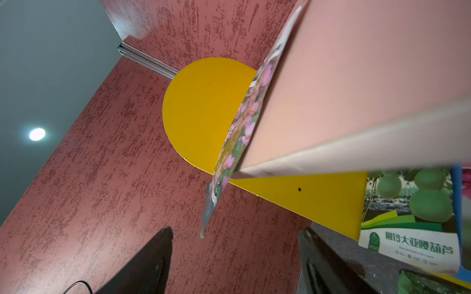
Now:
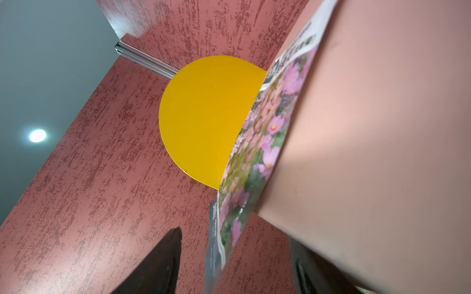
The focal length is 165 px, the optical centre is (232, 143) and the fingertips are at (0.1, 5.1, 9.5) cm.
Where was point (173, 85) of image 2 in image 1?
[174, 84]
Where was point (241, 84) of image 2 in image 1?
[235, 83]
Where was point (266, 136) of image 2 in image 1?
[247, 117]
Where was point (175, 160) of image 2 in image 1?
[178, 150]
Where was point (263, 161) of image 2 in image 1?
[245, 133]
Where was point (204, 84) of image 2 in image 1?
[202, 82]
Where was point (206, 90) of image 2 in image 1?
[204, 87]
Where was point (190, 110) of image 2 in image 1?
[189, 105]
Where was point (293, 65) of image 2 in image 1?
[268, 65]
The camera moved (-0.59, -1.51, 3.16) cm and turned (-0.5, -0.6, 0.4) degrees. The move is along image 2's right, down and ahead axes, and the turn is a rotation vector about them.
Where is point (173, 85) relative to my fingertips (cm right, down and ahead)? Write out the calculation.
In image 1: (174, 84)
Lens distortion: small
Corrected for the turn = (174, 84) rotated by (0.5, 0.6, -0.4) degrees = (175, 83)
Shift in x = 175 - 173 = 2 px, too small to triangulate
Depth by eye ≈ 24.8 cm
Right of the camera ≈ -8.9 cm
Down from the camera ≈ -8.2 cm
Offset = (right, down, depth) - fingertips = (-8.9, -8.2, 24.8) - (0.1, 5.1, 9.5) = (-9.0, -13.3, 15.3) cm
Between the fingers? no
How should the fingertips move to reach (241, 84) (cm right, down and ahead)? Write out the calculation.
In image 1: (235, 83)
Lens distortion: small
Corrected for the turn = (235, 83) rotated by (0.5, 0.6, -0.4) degrees = (236, 81)
Shift in x = 236 - 241 = -5 px, too small to triangulate
Depth by eye ≈ 26.8 cm
Right of the camera ≈ 1.4 cm
Down from the camera ≈ -9.0 cm
Offset = (right, down, depth) - fingertips = (1.4, -9.0, 26.8) - (0.1, 5.1, 9.5) = (1.3, -14.1, 17.3) cm
Between the fingers? no
